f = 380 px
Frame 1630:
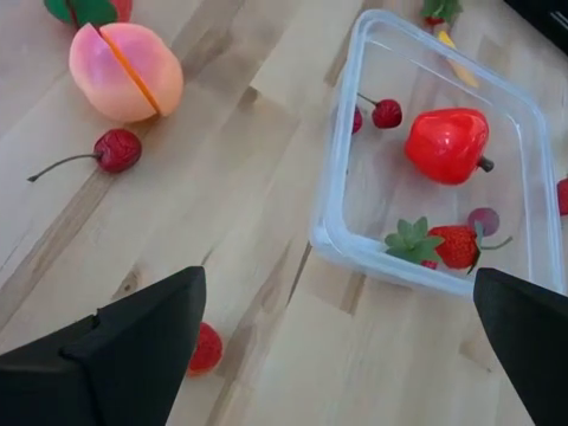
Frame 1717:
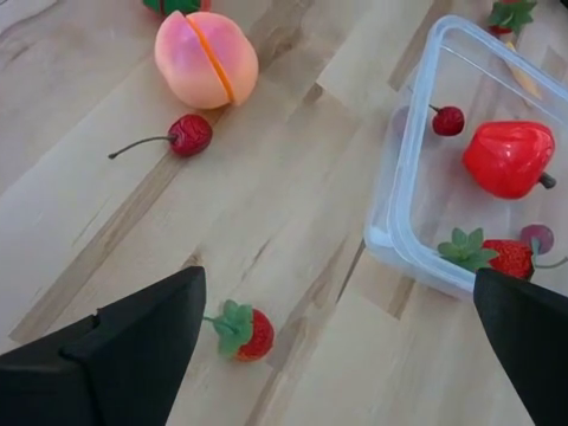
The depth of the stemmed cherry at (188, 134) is 21.3 cm.
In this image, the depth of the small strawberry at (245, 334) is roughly 18.9 cm.
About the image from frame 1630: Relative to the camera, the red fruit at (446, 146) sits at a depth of 26.5 cm.
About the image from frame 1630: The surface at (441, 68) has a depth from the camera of 26.4 cm.
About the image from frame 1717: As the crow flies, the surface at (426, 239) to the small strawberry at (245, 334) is 14.7 cm.
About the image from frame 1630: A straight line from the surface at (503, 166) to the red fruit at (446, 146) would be 12.3 cm long.
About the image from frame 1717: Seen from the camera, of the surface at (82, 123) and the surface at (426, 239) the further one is the surface at (426, 239).
